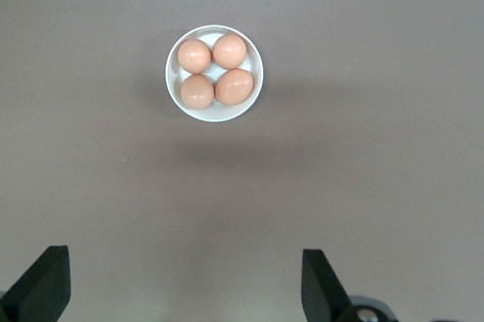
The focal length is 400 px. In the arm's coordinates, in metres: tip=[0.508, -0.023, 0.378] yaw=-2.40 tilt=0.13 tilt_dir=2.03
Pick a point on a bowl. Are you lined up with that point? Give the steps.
Bowl: pixel (218, 111)
Where the gripper would land: (213, 96)
Error right in the image ≈ 0.006 m
Error up in the image ≈ -0.022 m
Image right, in the arm's axes = (cos(yaw), sin(yaw)) = (cos(-2.40), sin(-2.40)) = (-0.737, -0.675)
Image up, in the arm's axes = (-sin(yaw), cos(yaw)) = (0.675, -0.737)
Move = error right × image right + error up × image up = 0.006 × (-0.737, -0.675) + (-0.022) × (0.675, -0.737) = (-0.019, 0.012) m
Target = tip + move = (0.508, -0.023) + (-0.019, 0.012) = (0.489, -0.011) m
Length of the move = √((-0.019)² + 0.012²) = 0.022 m
Lined up (within 0.02 m)? 0.022 ≥ 0.02, so no
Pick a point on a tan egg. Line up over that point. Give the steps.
Tan egg: pixel (234, 86)
Where the gripper would land: (213, 96)
Error right in the image ≈ 0.026 m
Error up in the image ≈ 0.012 m
Image right, in the arm's axes = (cos(yaw), sin(yaw)) = (cos(-2.40), sin(-2.40)) = (-0.737, -0.675)
Image up, in the arm's axes = (-sin(yaw), cos(yaw)) = (0.675, -0.737)
Move = error right × image right + error up × image up = 0.026 × (-0.737, -0.675) + 0.012 × (0.675, -0.737) = (-0.011, -0.026) m
Target = tip + move = (0.508, -0.023) + (-0.011, -0.026) = (0.497, -0.049) m
Length of the move = √((-0.011)² + (-0.026)²) = 0.028 m
Lined up already (within 0.02 m)? 0.028 ≥ 0.02, so no
